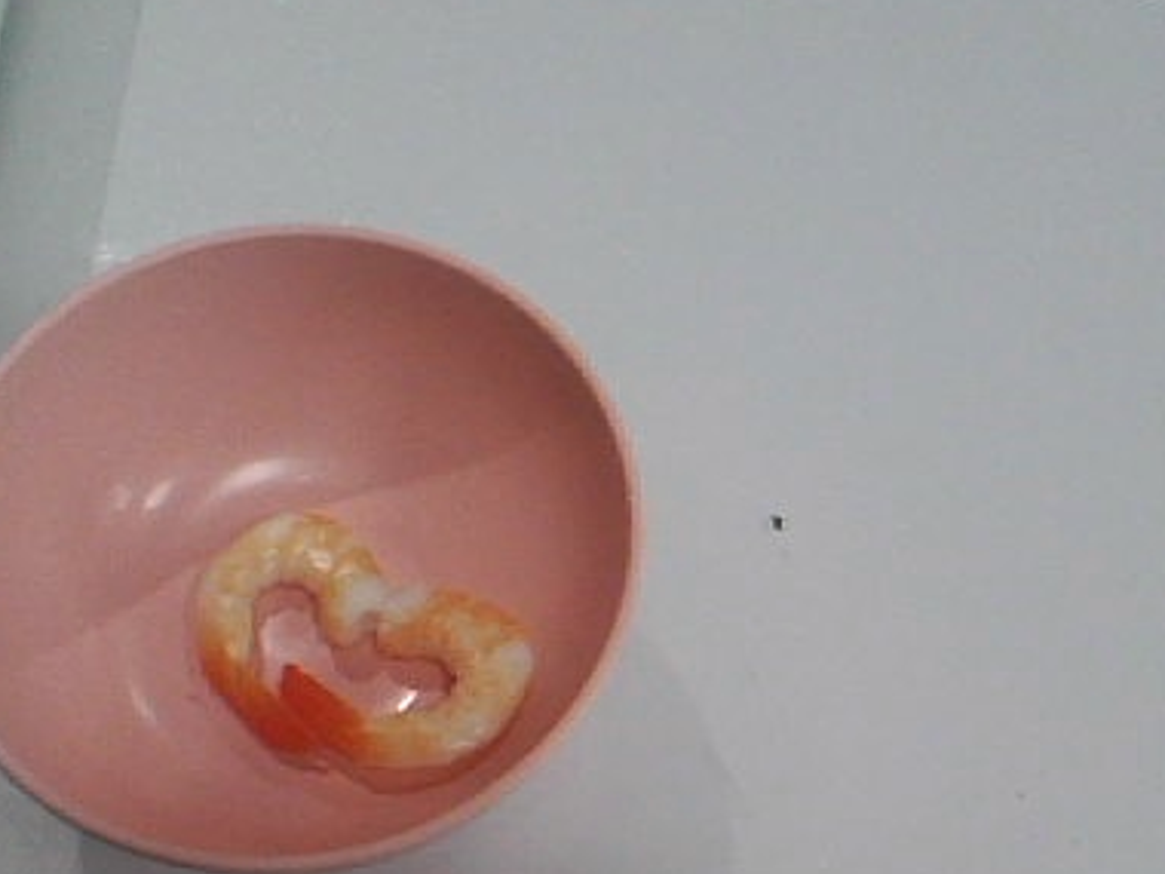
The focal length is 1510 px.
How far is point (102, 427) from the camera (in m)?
0.316
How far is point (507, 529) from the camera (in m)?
0.321
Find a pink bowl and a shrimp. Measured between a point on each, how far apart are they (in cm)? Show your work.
Pink bowl: at (237, 378), depth ≈ 32.5 cm
Shrimp: at (455, 630), depth ≈ 31.6 cm
Difference across the image ≈ 7.2 cm
Depth difference = 32.5 - 31.6 = 0.9 cm
Distance = √(difference across the image² + depth difference²) = √(7.2² + 0.9²) = 7.3 cm
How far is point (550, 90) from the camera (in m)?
0.398
